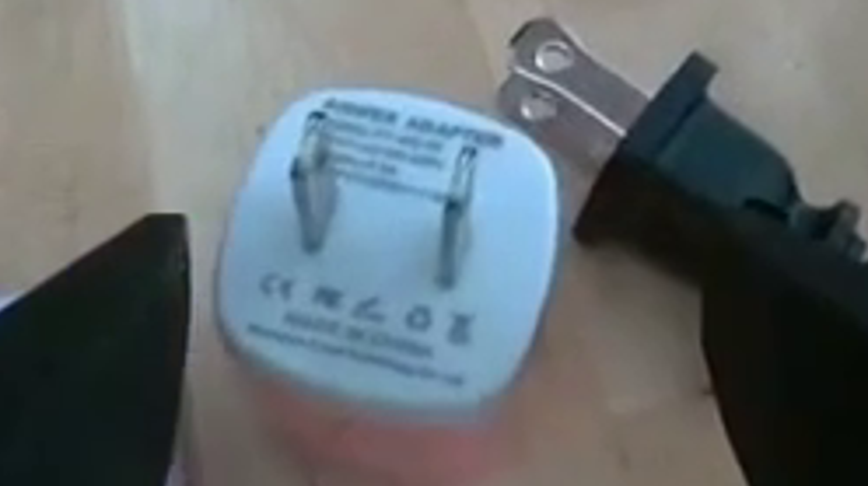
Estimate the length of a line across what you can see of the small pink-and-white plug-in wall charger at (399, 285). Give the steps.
Real size ≈ 2.9 cm
Endpoints: (225, 235), (537, 326)
Apparent size = √((537 − 225)² + (326 − 235)²) = 325 px
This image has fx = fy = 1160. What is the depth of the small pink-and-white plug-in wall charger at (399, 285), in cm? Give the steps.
Distance = focal length × real size / apparent size = 1160 × 2.9 / 325 = 10.4 cm
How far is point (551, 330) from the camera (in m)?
0.137
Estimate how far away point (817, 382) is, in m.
0.085
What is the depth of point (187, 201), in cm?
14.7
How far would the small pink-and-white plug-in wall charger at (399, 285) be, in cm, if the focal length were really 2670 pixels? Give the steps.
Distance = focal length × real size / apparent size = 2670 × 2.9 / 325 = 23.8 cm
